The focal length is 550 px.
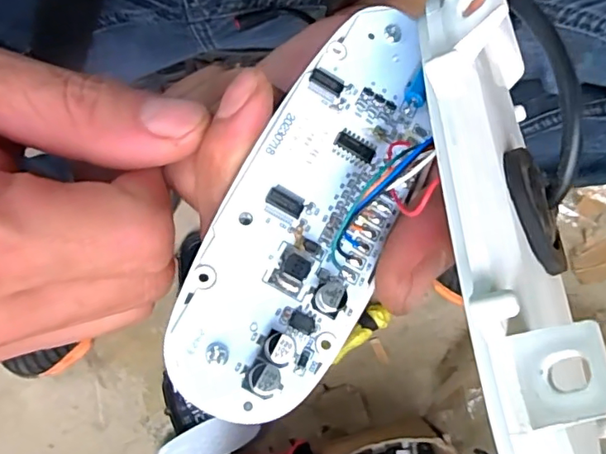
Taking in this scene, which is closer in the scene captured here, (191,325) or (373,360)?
(191,325)

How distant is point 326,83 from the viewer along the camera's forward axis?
0.141 metres

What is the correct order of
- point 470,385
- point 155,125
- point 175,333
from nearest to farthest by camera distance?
1. point 175,333
2. point 155,125
3. point 470,385

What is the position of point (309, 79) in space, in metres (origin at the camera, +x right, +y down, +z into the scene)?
(0.002, -0.037, 0.141)

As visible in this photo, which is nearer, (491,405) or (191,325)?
(491,405)

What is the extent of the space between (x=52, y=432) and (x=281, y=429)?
24.9cm

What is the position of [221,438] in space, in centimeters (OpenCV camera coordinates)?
(-8.6, 22.4, 57.2)

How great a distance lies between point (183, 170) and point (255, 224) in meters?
0.032

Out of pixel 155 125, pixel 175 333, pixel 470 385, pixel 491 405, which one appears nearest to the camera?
pixel 491 405

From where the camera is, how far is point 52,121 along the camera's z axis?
0.135m

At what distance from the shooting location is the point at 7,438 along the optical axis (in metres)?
0.596

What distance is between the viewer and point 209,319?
118 mm

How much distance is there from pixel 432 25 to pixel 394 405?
532mm

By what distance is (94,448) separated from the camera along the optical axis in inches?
23.25

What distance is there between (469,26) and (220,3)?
0.892 feet

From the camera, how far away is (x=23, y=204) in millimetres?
119

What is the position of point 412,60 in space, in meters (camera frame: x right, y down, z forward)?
(0.030, -0.045, 0.150)

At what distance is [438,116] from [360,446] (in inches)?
17.79

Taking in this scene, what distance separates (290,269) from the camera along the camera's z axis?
0.121 m

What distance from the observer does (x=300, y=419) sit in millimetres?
589

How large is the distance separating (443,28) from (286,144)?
0.045 meters

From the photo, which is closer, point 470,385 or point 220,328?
point 220,328

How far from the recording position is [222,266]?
0.400 ft
